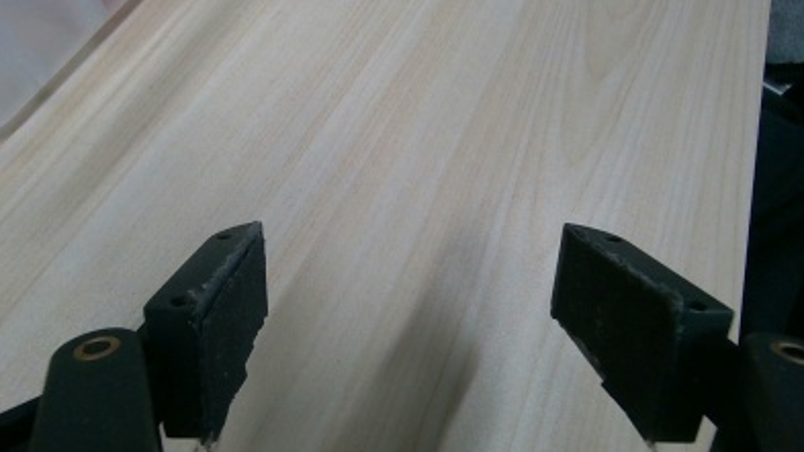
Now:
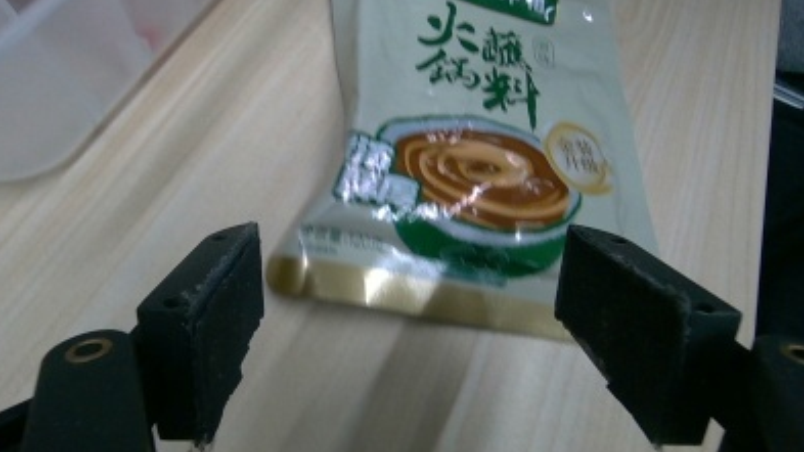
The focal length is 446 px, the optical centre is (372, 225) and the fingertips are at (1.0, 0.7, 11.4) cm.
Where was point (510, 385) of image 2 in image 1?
[494, 377]
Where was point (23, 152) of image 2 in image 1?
out of view
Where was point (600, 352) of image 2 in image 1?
[595, 351]
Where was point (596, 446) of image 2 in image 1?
[580, 439]
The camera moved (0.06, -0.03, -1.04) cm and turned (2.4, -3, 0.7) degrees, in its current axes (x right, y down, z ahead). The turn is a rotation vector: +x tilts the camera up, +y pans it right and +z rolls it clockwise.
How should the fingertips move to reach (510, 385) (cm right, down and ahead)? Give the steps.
Same point in image 1: (494, 377)
Lens distortion: small
Corrected for the turn = (494, 377) rotated by (-2.4, 3, -0.7) degrees = (524, 399)
Shift in x = 524 - 510 = 14 px
Pixels from centre = 524 - 372 = 152 px
Depth = (focal length * move right - pixels from centre * move ahead) / shift = (446 * 0.06 - 152 * (-1.04)) / 14 = (26.76 - (-158.08)) / 14 = 184.84 / 14 = 13.2 cm
Right of the camera = (x - centre x) * depth / focal length = (510 - 372) * 13.2 / 446 = 4.1 cm
Down from the camera = (y - centre y) * depth / focal length = (385 - 225) * 13.2 / 446 = 4.7 cm
From the fingertips = (right, down, depth) - fingertips = (4.1, 4.7, 13.2) - (1.0, 0.7, 11.4) = (3.1, 4.0, 1.8) cm
Is that point where the fingertips would close? no
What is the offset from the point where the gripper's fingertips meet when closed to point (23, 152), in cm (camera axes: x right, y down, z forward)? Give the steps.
Same point in image 1: out of view, so can't triangulate
Depth by eye ~ 12.1 cm
Right of the camera = (x - centre x) * depth / focal length = (23 - 372) * 12.1 / 446 = -9.5 cm
Down from the camera = (y - centre y) * depth / focal length = (152 - 225) * 12.1 / 446 = -2.0 cm
From the fingertips = (right, down, depth) - fingertips = (-9.5, -2.0, 12.1) - (1.0, 0.7, 11.4) = (-10.5, -2.7, 0.7) cm
Is that point where the fingertips would close? no
